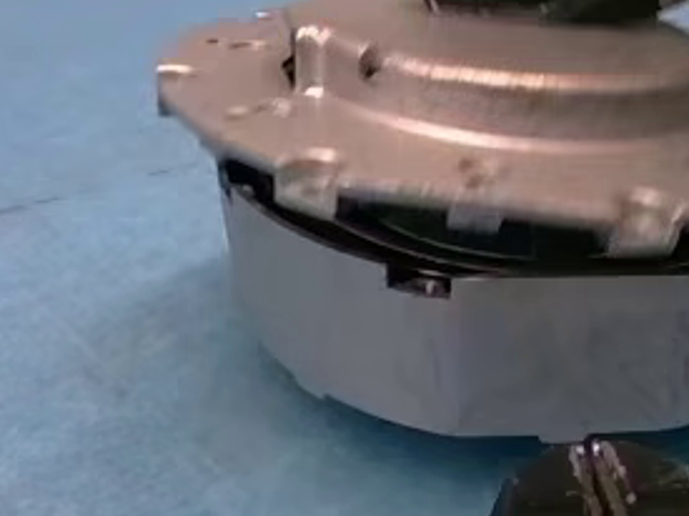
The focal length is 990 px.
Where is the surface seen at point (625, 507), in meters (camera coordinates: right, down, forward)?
(0.023, 0.021, 0.077)

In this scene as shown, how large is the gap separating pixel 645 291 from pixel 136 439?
0.253 ft

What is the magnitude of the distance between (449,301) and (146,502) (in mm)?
54

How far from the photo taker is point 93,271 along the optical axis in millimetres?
186

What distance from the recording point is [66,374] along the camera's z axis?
0.526 feet

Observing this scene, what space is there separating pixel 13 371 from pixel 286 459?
49 millimetres

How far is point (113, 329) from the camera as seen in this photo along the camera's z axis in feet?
0.558

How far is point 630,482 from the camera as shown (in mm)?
81

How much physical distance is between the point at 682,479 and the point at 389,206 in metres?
0.045

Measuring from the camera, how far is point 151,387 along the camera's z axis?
156mm

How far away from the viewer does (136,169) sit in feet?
0.722

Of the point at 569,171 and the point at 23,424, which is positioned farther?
the point at 23,424

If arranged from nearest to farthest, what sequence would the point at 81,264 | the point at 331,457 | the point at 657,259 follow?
the point at 657,259, the point at 331,457, the point at 81,264

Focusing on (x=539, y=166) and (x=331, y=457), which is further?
(x=331, y=457)

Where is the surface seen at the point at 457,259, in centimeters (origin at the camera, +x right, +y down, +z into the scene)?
(1.3, 0.0, 11.2)

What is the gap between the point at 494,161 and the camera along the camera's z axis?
0.116m

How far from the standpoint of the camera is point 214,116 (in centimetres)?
11.7
